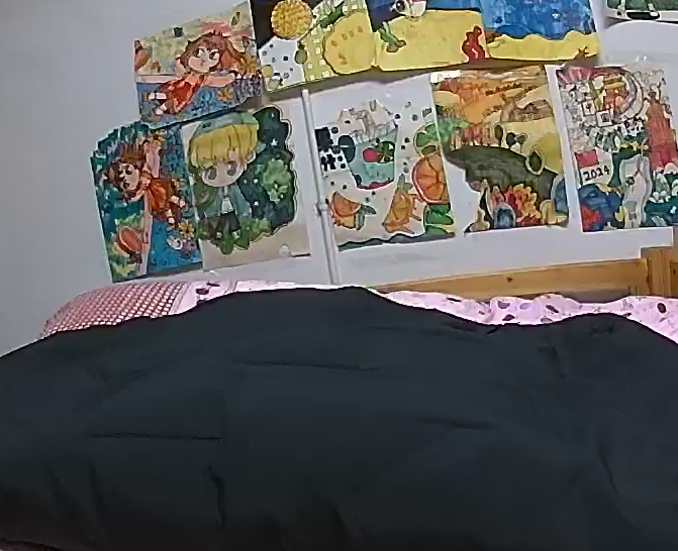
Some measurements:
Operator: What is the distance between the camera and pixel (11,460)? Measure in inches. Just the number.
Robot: 11.0
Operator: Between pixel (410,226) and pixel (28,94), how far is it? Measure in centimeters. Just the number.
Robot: 105.4
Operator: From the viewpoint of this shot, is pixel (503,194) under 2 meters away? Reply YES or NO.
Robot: YES
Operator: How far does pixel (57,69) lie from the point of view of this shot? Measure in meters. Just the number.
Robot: 1.458
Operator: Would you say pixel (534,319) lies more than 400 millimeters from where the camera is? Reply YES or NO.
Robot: YES
